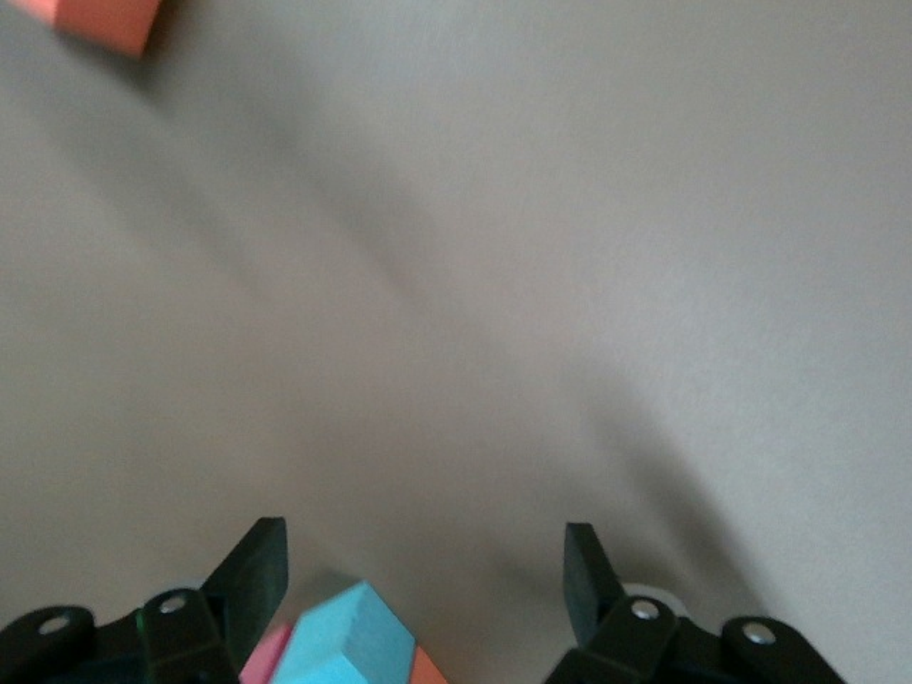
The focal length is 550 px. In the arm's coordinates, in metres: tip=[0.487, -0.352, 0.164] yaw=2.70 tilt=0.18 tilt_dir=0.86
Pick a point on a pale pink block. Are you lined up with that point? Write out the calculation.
Pale pink block: pixel (264, 659)
Spot straight below the gripper: (456, 377)
Error right in the picture ≈ -0.134 m
Error up in the picture ≈ -0.195 m
Picture right, in the arm's axes = (cos(yaw), sin(yaw)) = (cos(2.70), sin(2.70)) = (-0.904, 0.427)
Picture up, in the arm's axes = (-sin(yaw), cos(yaw)) = (-0.427, -0.904)
Move = error right × picture right + error up × picture up = -0.134 × (-0.904, 0.427) + (-0.195) × (-0.427, -0.904) = (0.204, 0.119) m
Target = tip + move = (0.487, -0.352) + (0.204, 0.119) = (0.691, -0.233) m
Distance to move = √(0.204² + 0.119²) = 0.236 m
Lined up (within 0.02 m)? 0.236 ≥ 0.02, so no
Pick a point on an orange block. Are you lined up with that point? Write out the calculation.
Orange block: pixel (118, 24)
Spot straight below the gripper: (456, 377)
Error right in the picture ≈ -0.160 m
Error up in the picture ≈ 0.188 m
Picture right, in the arm's axes = (cos(yaw), sin(yaw)) = (cos(2.70), sin(2.70)) = (-0.904, 0.427)
Picture up, in the arm's axes = (-sin(yaw), cos(yaw)) = (-0.427, -0.904)
Move = error right × picture right + error up × picture up = -0.160 × (-0.904, 0.427) + 0.188 × (-0.427, -0.904) = (0.064, -0.238) m
Target = tip + move = (0.487, -0.352) + (0.064, -0.238) = (0.551, -0.590) m
Distance to move = √(0.064² + (-0.238)²) = 0.246 m
Lined up (within 0.02 m)? 0.246 ≥ 0.02, so no
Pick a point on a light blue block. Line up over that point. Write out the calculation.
Light blue block: pixel (349, 640)
Spot straight below the gripper: (456, 377)
Error right in the picture ≈ -0.066 m
Error up in the picture ≈ -0.152 m
Picture right, in the arm's axes = (cos(yaw), sin(yaw)) = (cos(2.70), sin(2.70)) = (-0.904, 0.427)
Picture up, in the arm's axes = (-sin(yaw), cos(yaw)) = (-0.427, -0.904)
Move = error right × picture right + error up × picture up = -0.066 × (-0.904, 0.427) + (-0.152) × (-0.427, -0.904) = (0.125, 0.109) m
Target = tip + move = (0.487, -0.352) + (0.125, 0.109) = (0.612, -0.243) m
Distance to move = √(0.125² + 0.109²) = 0.166 m
Lined up already (within 0.02 m)? 0.166 ≥ 0.02, so no
